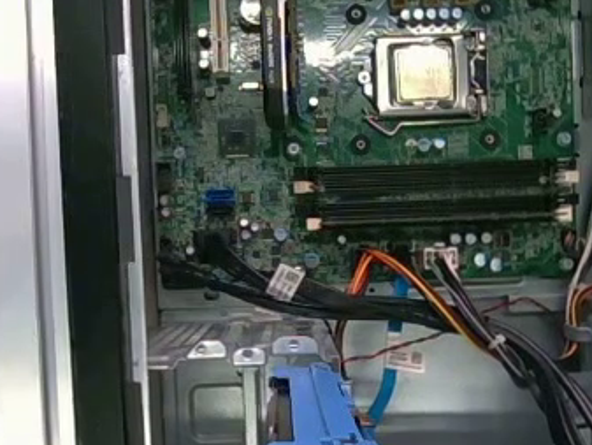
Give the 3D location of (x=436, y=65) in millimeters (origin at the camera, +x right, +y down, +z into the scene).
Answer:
(82, -90, 414)

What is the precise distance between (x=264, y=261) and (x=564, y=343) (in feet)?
0.588

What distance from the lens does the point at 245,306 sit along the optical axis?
0.411 metres

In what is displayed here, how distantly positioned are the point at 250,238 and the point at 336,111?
0.295 ft

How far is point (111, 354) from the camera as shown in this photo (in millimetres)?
251

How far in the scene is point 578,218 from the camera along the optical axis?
42.1 centimetres

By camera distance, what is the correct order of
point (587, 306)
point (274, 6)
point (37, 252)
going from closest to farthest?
1. point (274, 6)
2. point (587, 306)
3. point (37, 252)

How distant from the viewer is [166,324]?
406 mm

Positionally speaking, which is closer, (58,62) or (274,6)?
(58,62)

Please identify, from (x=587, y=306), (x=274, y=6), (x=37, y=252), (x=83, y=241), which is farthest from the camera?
(x=37, y=252)

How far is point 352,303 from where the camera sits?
0.349 m

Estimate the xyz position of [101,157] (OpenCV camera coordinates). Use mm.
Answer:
(-70, -23, 252)

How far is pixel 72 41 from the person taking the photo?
0.252 metres

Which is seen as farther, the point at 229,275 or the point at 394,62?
the point at 394,62

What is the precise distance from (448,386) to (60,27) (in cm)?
30.7

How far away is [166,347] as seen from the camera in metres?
0.315

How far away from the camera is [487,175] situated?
16.17 inches

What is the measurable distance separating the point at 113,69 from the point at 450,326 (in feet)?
0.698

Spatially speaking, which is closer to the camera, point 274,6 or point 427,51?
point 274,6

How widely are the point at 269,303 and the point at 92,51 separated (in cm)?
15.4

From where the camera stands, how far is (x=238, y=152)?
41.4 centimetres

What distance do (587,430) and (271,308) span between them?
0.168 meters

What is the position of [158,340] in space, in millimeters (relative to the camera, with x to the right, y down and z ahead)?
(-67, 58, 337)
